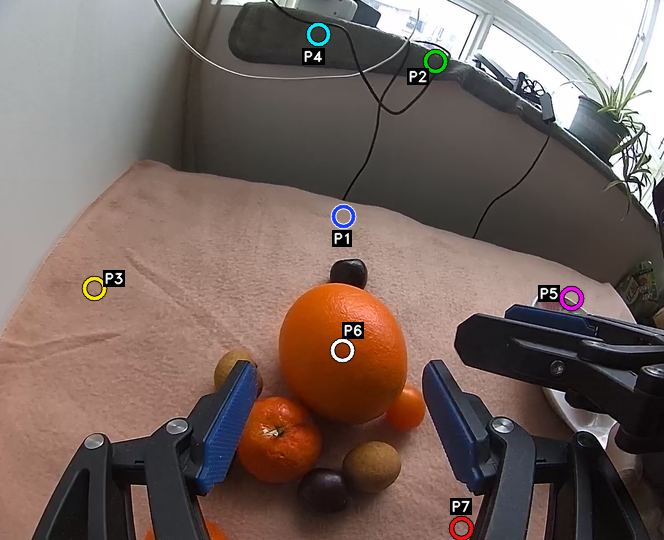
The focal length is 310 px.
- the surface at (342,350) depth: 0.13m
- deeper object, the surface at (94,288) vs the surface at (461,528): the surface at (94,288)
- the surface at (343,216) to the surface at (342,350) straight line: 0.19m
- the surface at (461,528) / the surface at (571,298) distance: 0.36m
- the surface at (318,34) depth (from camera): 0.30m
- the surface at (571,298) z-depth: 0.33m
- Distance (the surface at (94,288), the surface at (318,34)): 0.37m
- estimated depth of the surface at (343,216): 0.29m
